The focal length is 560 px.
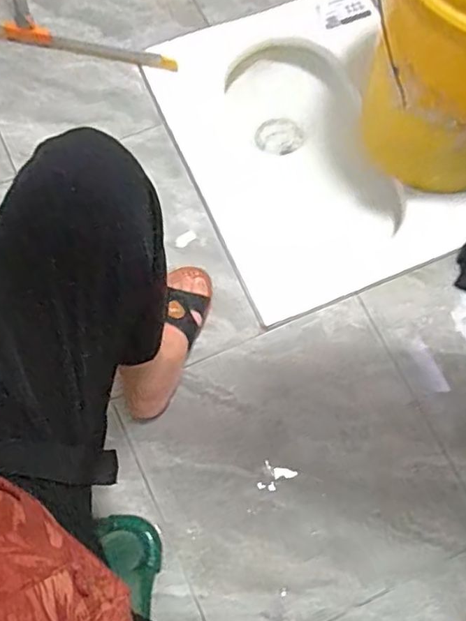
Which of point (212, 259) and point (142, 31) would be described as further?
point (142, 31)

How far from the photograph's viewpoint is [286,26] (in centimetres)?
104.7

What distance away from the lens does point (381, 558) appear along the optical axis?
2.356 ft

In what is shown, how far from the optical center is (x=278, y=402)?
2.637 feet

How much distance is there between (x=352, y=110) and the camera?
1.050m

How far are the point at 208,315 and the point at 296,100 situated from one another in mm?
516

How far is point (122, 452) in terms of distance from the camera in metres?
0.771

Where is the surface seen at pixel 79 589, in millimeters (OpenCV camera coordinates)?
(-69, 127, 244)

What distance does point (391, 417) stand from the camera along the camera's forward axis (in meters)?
0.797

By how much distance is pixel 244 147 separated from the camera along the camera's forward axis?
3.685 ft

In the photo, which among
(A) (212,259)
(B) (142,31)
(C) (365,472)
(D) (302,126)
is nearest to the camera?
(C) (365,472)

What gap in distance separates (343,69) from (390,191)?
24.8cm

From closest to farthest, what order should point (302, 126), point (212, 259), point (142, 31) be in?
1. point (212, 259)
2. point (142, 31)
3. point (302, 126)

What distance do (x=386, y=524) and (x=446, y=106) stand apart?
1.797 ft

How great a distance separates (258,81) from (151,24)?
20.9cm

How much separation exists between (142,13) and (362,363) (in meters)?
0.715

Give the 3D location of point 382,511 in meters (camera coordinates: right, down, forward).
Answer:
(0.209, 0.283, 0.741)

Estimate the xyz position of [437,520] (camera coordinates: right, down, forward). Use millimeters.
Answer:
(285, 295, 737)

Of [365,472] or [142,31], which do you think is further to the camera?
[142,31]

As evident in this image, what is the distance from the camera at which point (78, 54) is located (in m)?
1.018

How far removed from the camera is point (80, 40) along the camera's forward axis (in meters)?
1.023

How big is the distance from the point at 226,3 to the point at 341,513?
34.81 inches
